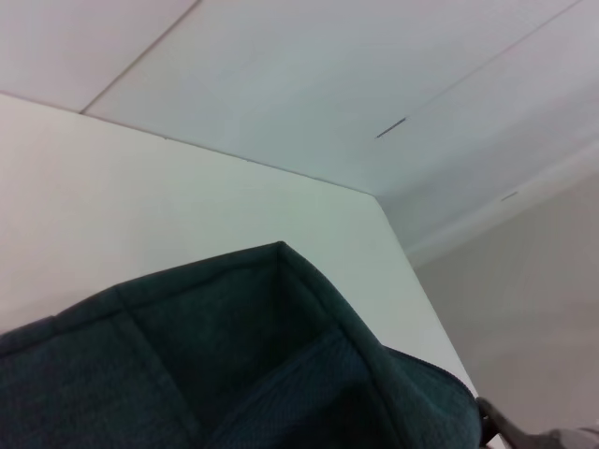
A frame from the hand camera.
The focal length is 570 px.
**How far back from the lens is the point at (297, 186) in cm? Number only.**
70.2

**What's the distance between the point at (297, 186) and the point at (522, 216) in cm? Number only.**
98.0

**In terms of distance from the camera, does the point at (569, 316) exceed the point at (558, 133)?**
yes

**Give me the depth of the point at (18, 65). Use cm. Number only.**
37.4

